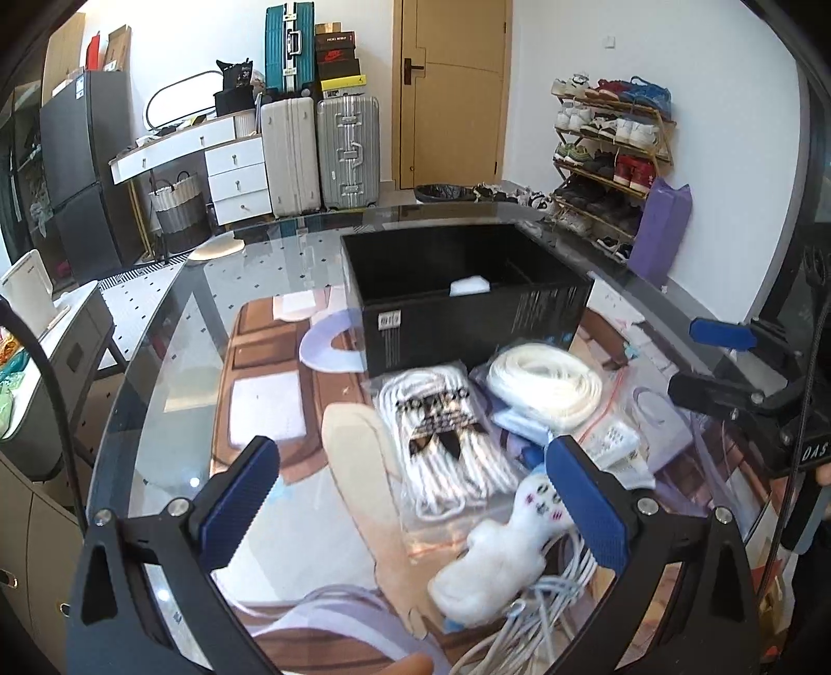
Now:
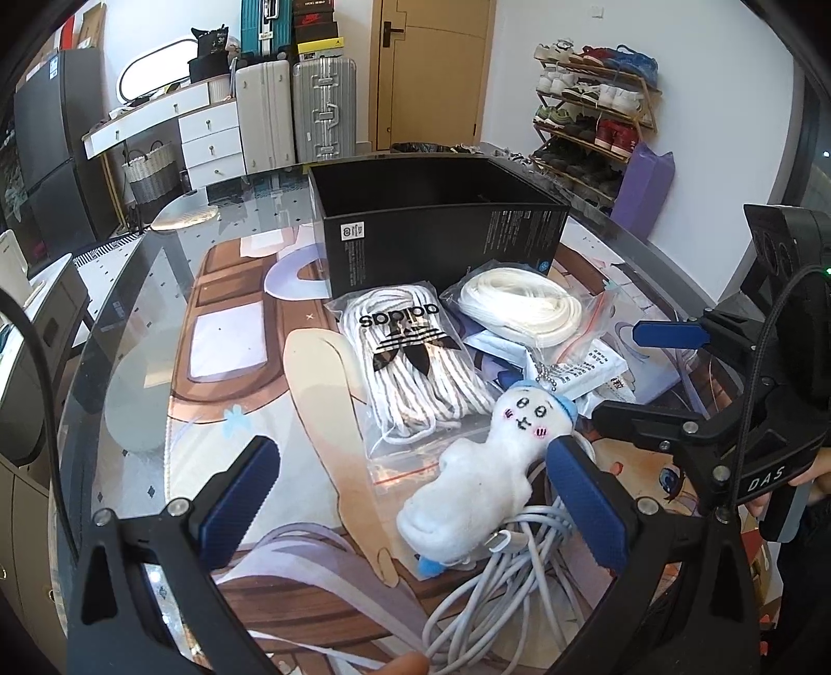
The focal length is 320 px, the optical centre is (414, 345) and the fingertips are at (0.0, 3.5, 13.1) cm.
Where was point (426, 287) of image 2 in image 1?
[457, 367]
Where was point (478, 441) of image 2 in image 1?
[501, 521]
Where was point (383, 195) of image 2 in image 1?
[414, 265]
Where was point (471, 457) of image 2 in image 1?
[495, 537]
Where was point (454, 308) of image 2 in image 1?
[483, 386]
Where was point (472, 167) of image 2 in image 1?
[499, 234]
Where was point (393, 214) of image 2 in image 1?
[427, 305]
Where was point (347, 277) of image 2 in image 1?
[383, 359]
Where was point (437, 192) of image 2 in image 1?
[465, 259]
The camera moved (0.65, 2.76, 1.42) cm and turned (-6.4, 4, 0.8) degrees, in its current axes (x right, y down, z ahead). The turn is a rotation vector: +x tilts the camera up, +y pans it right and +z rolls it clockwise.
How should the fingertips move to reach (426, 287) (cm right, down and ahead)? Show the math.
Match in image 1: (457, 367)
Lens distortion: small
Corrected for the turn = (457, 367) rotated by (6.4, -4, -0.8) degrees = (434, 331)
Disparity in y = 331 - 287 = 44 px
Pixels from centre = 331 - 345 = -14 px
Depth = (focal length * move down - pixels from centre * move ahead) / disparity = (320 * 2.76 - (-14) * 1.42) / 44 = (883.2 - (-19.88)) / 44 = 903.08 / 44 = 20.5 cm
Right of the camera = (x - centre x) * depth / focal length = (426 - 414) * 20.5 / 320 = 0.8 cm
Down from the camera = (y - centre y) * depth / focal length = (287 - 345) * 20.5 / 320 = -3.7 cm
From the fingertips = (right, down, depth) - fingertips = (0.8, -3.7, 20.5) - (0.0, 3.5, 13.1) = (0.8, -7.2, 7.4) cm
Would the fingertips close on that exact spot? no
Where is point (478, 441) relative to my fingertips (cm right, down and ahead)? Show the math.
Match in image 1: (501, 521)
Lens distortion: too large to triangulate
Depth by eye ~ 14.7 cm
Right of the camera ~ 3.1 cm
Down from the camera ~ 4.6 cm
From the fingertips = (right, down, depth) - fingertips = (3.1, 4.6, 14.7) - (0.0, 3.5, 13.1) = (3.1, 1.1, 1.6) cm
Would the fingertips close on that exact spot? maybe
